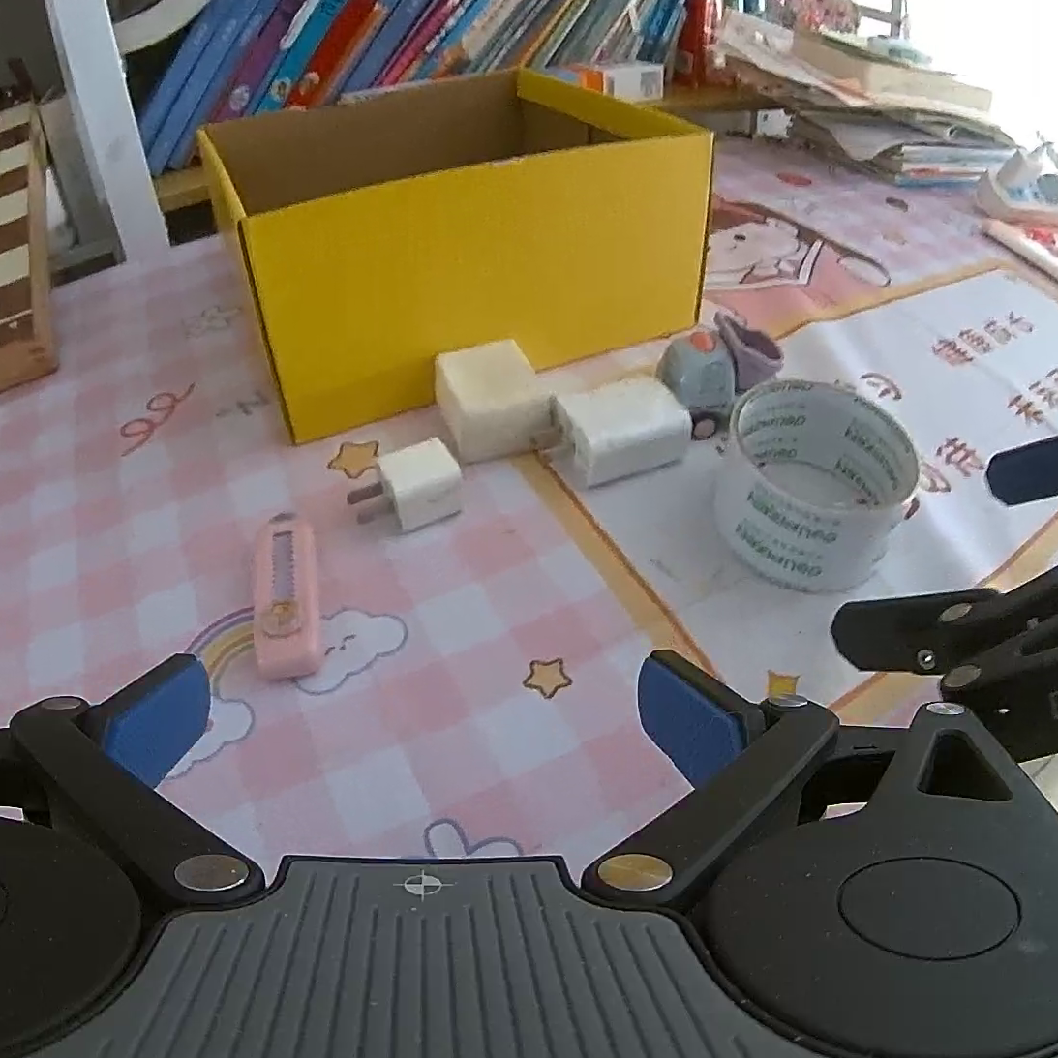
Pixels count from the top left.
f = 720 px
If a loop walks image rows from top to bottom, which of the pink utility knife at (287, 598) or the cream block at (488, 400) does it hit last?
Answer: The pink utility knife.
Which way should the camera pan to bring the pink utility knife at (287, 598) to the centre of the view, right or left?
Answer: Left.
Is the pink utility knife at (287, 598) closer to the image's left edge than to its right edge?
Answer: Yes.
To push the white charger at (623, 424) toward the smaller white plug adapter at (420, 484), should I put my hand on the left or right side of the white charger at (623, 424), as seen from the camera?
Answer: Right.
